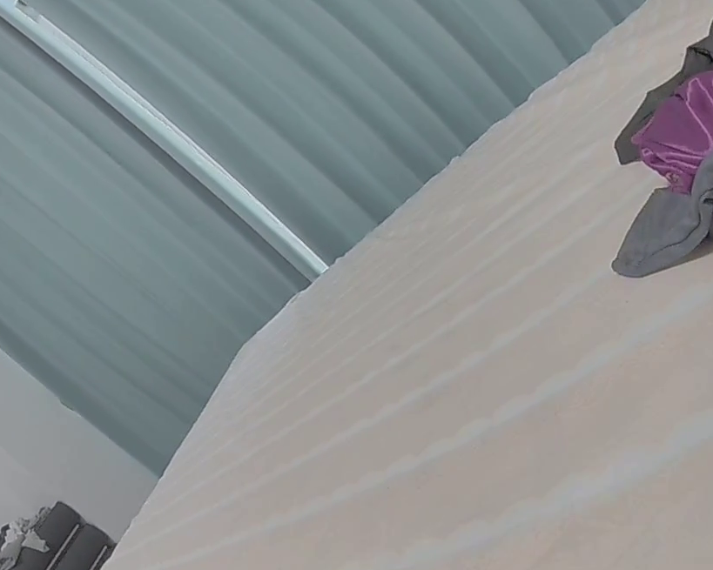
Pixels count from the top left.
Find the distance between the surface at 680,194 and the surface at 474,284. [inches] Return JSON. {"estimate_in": 8.4}
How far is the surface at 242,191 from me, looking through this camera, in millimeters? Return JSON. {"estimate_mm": 1537}
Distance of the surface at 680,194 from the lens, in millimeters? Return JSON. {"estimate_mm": 264}
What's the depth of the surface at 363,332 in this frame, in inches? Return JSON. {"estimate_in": 23.0}
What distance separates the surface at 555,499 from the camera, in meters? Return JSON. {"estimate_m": 0.183}
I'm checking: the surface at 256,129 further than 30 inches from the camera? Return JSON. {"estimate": true}
